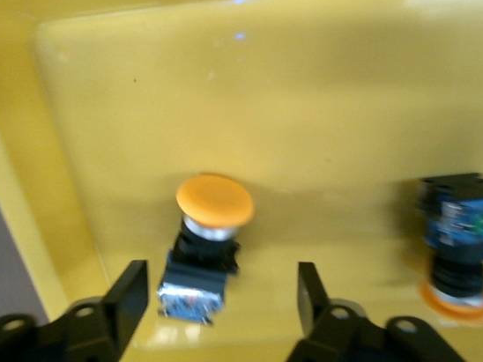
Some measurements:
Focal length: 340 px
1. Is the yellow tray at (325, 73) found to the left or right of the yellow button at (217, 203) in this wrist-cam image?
right
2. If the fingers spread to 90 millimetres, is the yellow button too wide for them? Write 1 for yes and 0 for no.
0
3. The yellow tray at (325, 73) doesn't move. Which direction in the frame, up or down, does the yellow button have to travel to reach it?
up
